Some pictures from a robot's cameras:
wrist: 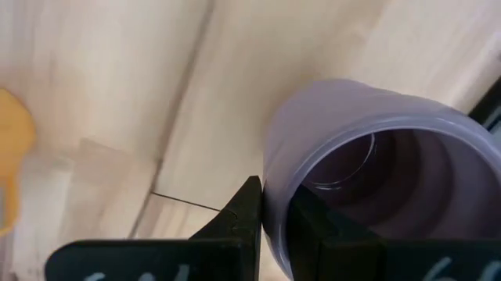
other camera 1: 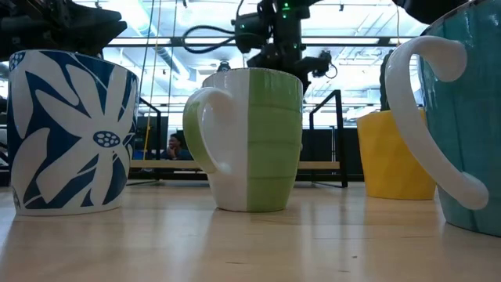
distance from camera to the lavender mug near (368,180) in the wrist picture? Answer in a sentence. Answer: The lavender mug near (368,180) in the wrist picture has a depth from the camera of 6.1 inches.
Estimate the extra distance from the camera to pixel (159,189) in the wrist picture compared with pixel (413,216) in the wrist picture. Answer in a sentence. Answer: From the viewpoint, pixel (159,189) in the wrist picture is farther than pixel (413,216) in the wrist picture by approximately 3.3 inches.
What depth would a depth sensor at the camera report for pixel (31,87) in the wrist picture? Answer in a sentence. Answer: Relative to the camera, pixel (31,87) in the wrist picture sits at a depth of 8.2 inches.
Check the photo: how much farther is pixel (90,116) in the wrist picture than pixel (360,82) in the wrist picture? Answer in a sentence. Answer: The offset in depth of pixel (90,116) in the wrist picture relative to pixel (360,82) in the wrist picture is 1.4 inches.
